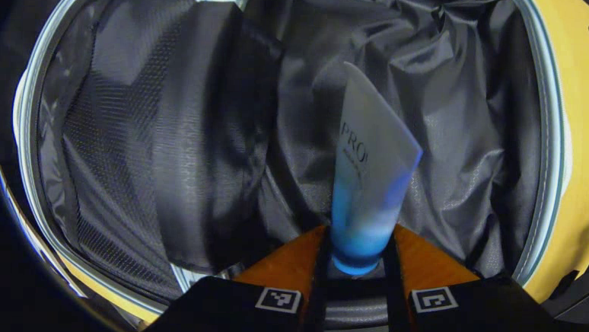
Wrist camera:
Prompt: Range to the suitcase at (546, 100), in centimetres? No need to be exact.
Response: 9 centimetres

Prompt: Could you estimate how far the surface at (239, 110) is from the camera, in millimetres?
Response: 118 millimetres

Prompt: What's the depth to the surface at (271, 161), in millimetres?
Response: 154 millimetres

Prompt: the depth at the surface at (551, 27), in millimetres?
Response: 126 millimetres

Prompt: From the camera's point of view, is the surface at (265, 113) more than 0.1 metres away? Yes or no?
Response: Yes

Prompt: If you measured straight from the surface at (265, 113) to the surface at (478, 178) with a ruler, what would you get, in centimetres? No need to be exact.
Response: 17 centimetres

